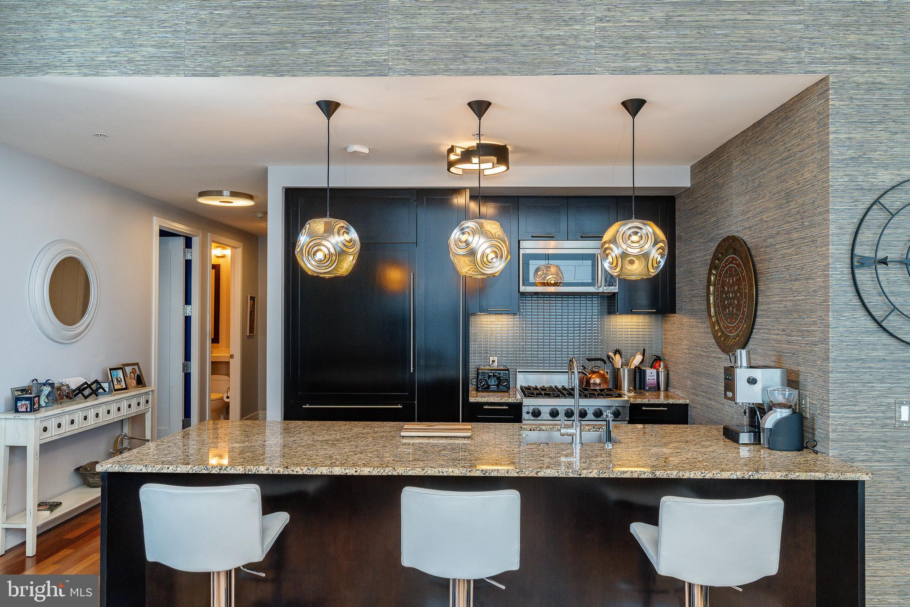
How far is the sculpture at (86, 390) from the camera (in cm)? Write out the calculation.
Opposite edges: (72, 390), (98, 389)
Actual size ~ 19.5 cm
Size in pixels = sqrt((98 - 72)**2 + (390 - 389)**2) = 26 px
Focal length ~ 610 px
Distance = focal length * actual size / size in pixels = 610 * 19.5 / 26 = 457.5 cm
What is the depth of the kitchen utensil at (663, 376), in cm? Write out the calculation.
Opposite edges: (663, 360), (663, 391)
Actual size ~ 24.8 cm
Size in pixels = 391 - 360 = 31 px
Distance = focal length * actual size / size in pixels = 610 * 24.8 / 31 = 488.0 cm
